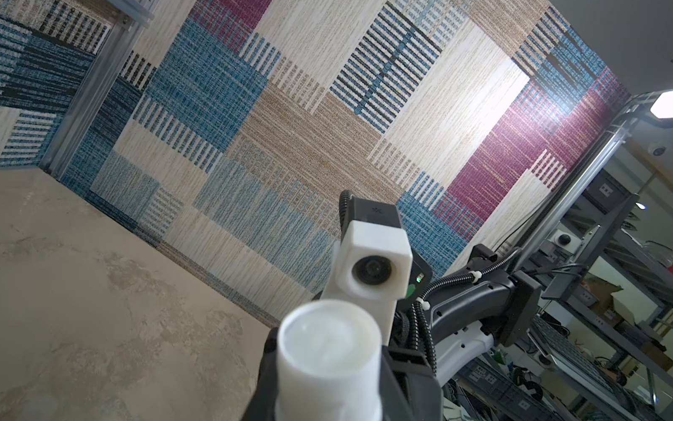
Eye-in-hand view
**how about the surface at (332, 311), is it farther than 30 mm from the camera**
yes

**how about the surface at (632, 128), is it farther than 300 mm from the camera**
yes

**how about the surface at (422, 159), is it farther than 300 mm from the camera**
yes

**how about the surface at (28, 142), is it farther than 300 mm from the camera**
yes

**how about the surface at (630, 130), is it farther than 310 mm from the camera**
yes

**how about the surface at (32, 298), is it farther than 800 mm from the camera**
no

